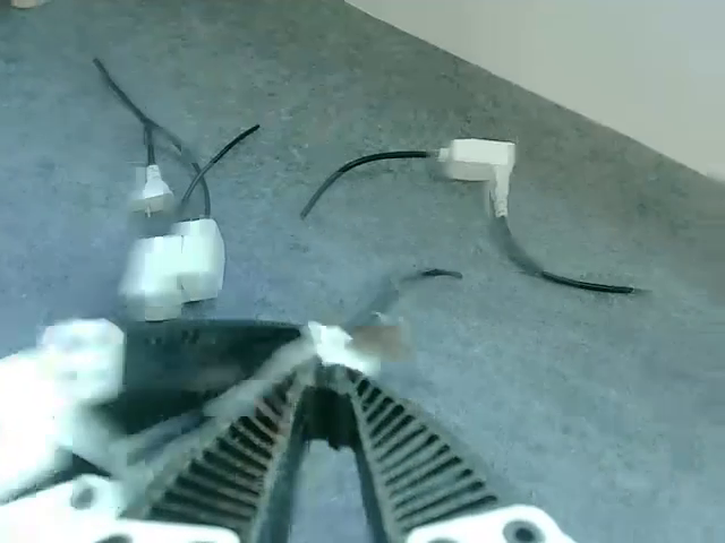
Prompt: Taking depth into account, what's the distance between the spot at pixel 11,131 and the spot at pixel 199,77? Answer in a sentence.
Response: The distance of the spot at pixel 11,131 from the spot at pixel 199,77 is about 141 mm.

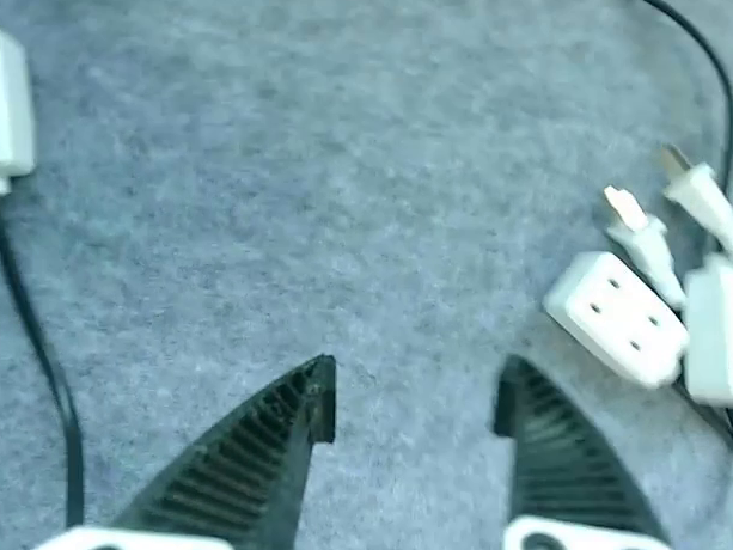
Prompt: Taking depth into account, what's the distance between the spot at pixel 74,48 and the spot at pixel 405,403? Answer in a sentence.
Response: The distance of the spot at pixel 74,48 from the spot at pixel 405,403 is about 187 mm.

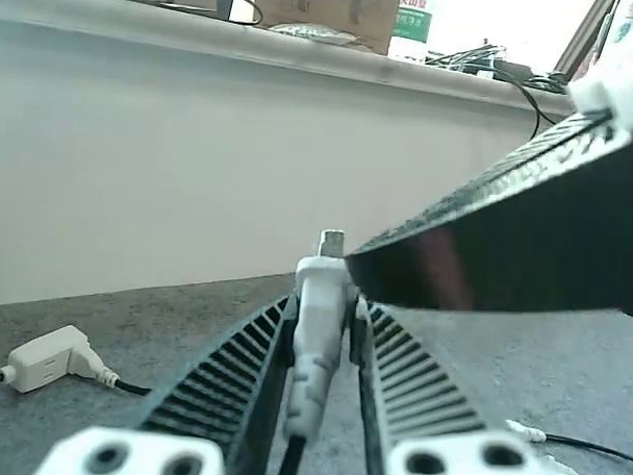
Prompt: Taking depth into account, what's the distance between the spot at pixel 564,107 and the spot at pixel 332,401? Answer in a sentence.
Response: The distance of the spot at pixel 564,107 from the spot at pixel 332,401 is about 532 mm.

